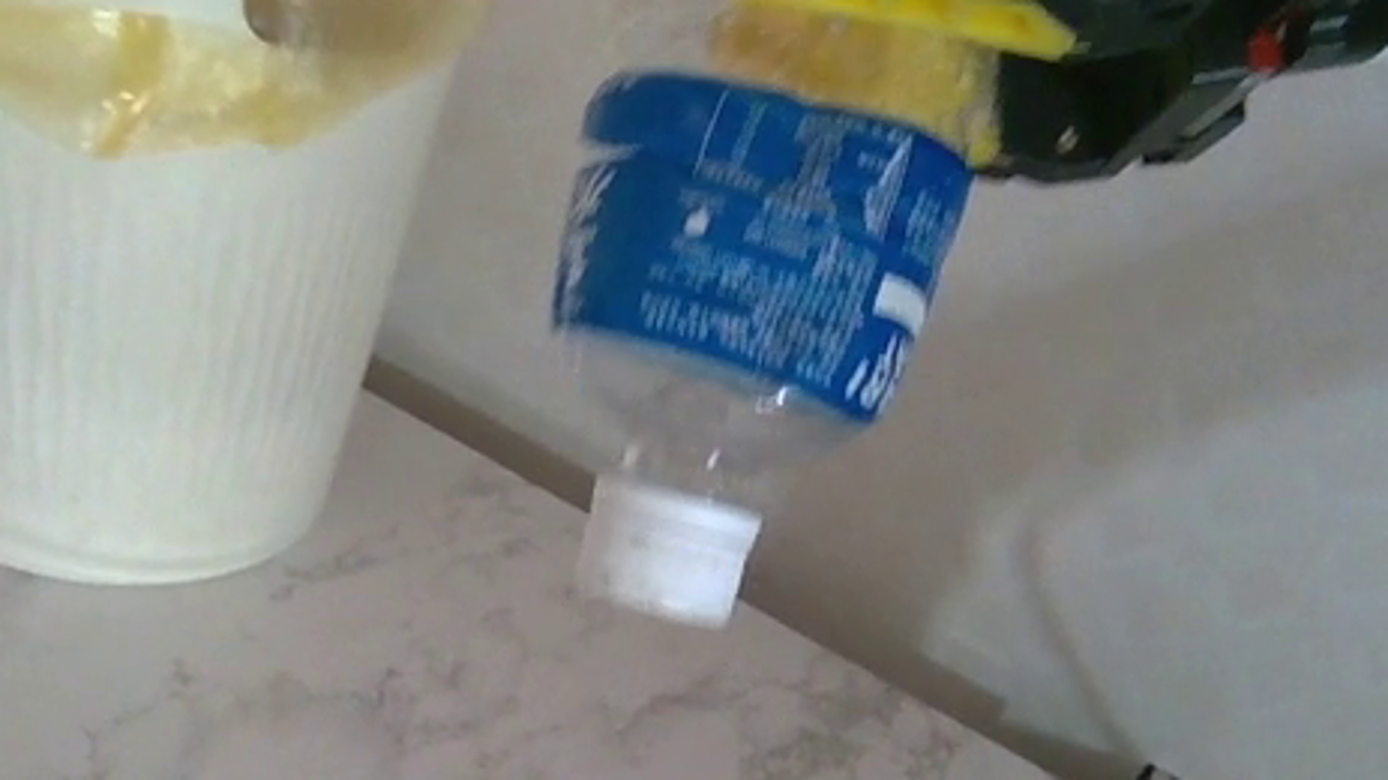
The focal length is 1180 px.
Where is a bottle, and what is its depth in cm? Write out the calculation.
Pixel: (771, 187)
Opposite edges: (631, 608), (824, 14)
Size in the image = sqrt((824 - 631)^2 + (608 - 14)^2) = 625 px
Actual size ≈ 10.2 cm
Distance from the camera = focal length * actual size / size in the image = 1180 * 10.2 / 625 = 19.3 cm
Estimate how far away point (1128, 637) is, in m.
0.62
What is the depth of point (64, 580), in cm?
51.5
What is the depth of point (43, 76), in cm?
36.7
